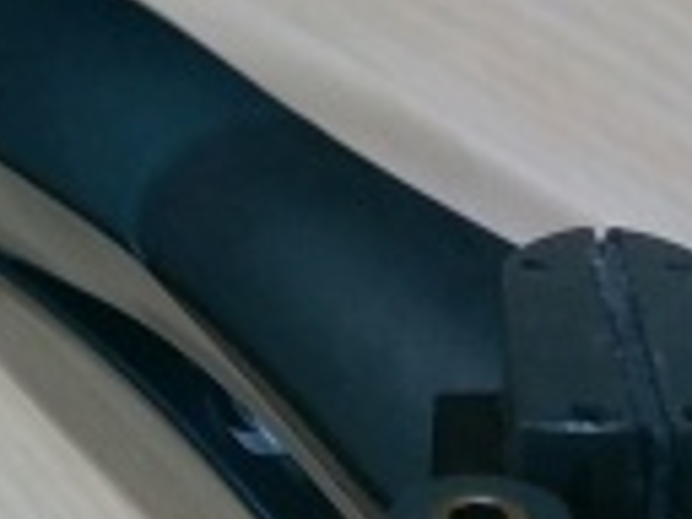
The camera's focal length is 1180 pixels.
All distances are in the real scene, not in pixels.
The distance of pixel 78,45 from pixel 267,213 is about 2 in.
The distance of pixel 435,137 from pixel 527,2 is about 2 in.
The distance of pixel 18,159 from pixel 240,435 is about 2 in.
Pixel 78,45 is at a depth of 8 in.
